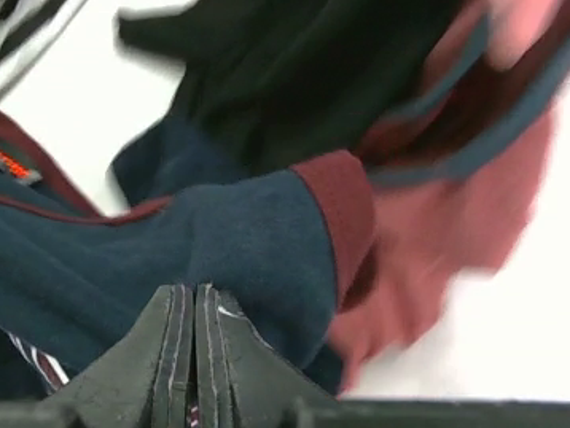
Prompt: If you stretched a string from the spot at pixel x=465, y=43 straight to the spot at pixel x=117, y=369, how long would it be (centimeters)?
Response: My estimate is 25.4 cm.

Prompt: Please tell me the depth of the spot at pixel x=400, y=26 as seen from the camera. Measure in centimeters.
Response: It's 32.7 cm away.

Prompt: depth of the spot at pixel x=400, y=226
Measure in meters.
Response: Estimated at 0.401 m.

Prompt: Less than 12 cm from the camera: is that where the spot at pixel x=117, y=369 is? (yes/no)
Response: yes

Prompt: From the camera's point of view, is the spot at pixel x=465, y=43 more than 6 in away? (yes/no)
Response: yes

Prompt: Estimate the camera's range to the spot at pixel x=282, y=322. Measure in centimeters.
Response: 16.0 cm.

